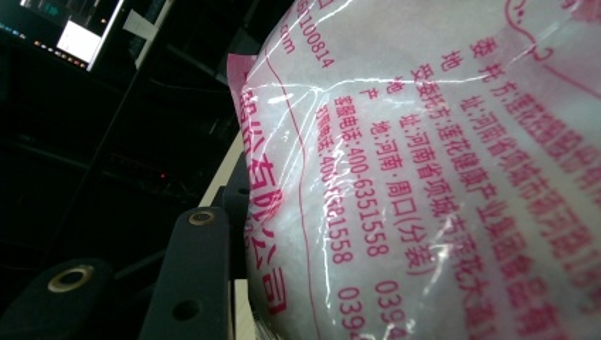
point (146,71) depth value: 1132 millimetres
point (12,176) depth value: 1430 millimetres
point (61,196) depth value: 1548 millimetres
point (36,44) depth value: 1559 millimetres
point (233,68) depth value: 137 millimetres
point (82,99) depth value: 1724 millimetres
